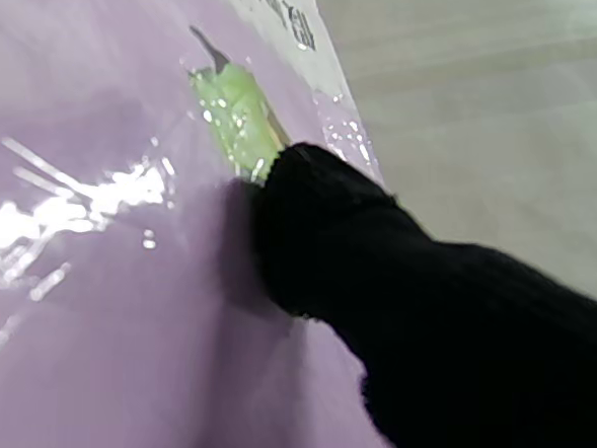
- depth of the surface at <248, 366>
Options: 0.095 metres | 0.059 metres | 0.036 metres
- 0.095 metres
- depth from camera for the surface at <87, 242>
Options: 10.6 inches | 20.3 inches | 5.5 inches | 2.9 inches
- 2.9 inches
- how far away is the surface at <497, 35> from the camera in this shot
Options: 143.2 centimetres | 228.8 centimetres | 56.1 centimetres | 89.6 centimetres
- 56.1 centimetres
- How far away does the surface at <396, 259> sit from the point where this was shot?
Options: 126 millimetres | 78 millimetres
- 78 millimetres
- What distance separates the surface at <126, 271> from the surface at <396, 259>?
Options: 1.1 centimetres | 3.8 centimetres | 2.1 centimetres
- 3.8 centimetres
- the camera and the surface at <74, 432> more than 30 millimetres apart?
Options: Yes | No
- Yes
